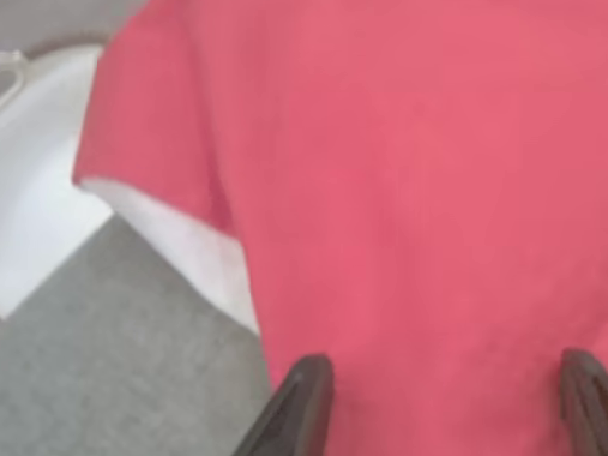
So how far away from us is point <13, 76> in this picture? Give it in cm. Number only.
55.5
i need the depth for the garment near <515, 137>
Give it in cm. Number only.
12.9
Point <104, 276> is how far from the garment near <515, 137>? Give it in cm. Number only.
11.2
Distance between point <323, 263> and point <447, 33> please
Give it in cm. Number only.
7.1
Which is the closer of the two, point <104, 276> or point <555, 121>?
point <555, 121>
